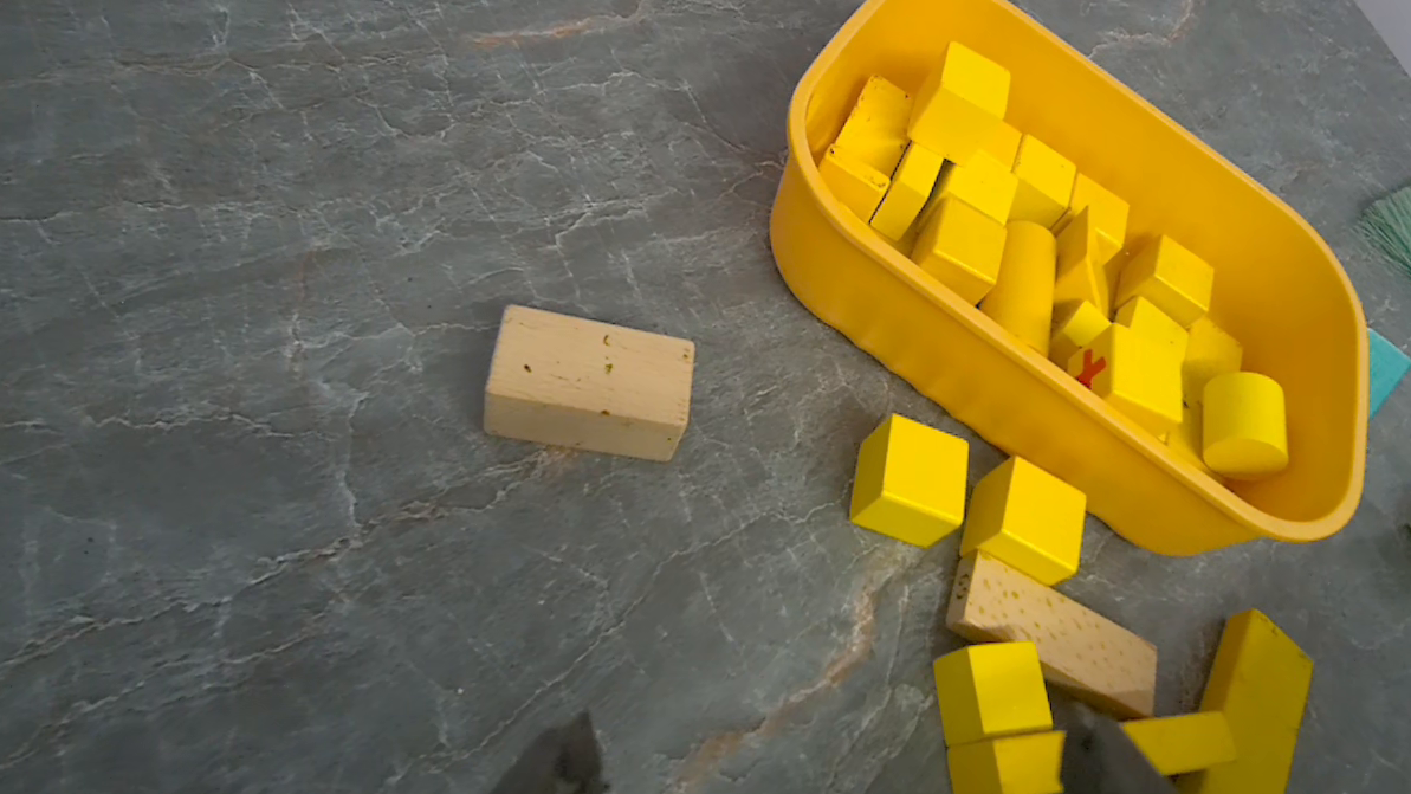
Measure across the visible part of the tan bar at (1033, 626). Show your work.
True span ≈ 7.9 cm
Endpoints: (956, 584), (1154, 692)
Span in the image = √((1154 - 956)² + (692 - 584)²) = 226 px
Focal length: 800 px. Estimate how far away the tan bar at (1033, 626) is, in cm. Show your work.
Depth = focal length · true span / span in the image = 800 · 7.9 / 226 = 28.0 cm
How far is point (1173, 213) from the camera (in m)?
0.38
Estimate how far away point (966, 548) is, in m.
0.29
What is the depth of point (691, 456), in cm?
27.5
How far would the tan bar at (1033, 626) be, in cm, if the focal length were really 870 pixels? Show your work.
Depth = focal length · true span / span in the image = 870 · 7.9 / 226 = 30.4 cm
